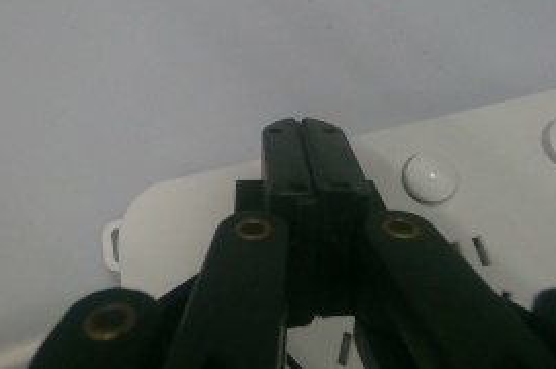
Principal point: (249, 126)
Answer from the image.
Provide the 3D position vector of the strip in the camera's frame, axes x forward, y left, z up, in centimetres.
=> (12.0, -7.2, -2.3)
Assuming the axes x forward, y left, z up, what is the location of the round white button in centimetres relative to the camera?
=> (12.3, -5.1, -1.5)
